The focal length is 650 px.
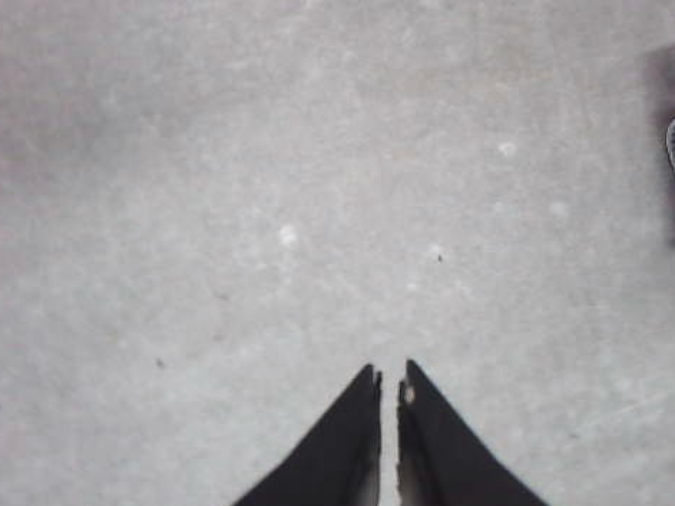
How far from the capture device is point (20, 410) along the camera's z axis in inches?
12.53

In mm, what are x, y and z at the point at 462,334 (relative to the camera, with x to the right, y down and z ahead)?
(66, 44, 344)

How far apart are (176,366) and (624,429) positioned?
0.797ft

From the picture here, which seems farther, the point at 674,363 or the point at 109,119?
the point at 674,363

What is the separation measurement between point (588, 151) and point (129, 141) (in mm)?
242

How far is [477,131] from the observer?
0.344m

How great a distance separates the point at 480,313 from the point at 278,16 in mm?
187

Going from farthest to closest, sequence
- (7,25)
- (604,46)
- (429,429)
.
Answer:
(604,46), (7,25), (429,429)

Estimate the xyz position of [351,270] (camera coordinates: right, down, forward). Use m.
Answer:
(0.007, 0.009, 0.337)

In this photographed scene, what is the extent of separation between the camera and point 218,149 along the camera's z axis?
0.328 meters

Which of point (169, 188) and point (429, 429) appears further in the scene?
point (169, 188)

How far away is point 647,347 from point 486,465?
31.1 cm

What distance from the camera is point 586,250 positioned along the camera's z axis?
0.353 m

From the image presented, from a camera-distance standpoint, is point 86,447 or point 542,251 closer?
point 86,447

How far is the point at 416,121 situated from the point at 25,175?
7.54 inches

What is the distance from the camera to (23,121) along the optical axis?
31.7 centimetres

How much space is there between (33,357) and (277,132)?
0.511 feet

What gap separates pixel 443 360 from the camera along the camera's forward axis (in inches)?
13.52

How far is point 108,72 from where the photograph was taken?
0.322m

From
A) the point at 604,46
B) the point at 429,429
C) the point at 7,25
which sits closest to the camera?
the point at 429,429

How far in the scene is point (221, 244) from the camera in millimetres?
329

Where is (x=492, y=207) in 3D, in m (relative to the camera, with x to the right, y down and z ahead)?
(0.084, -0.025, 0.346)

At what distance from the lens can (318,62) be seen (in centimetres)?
33.4
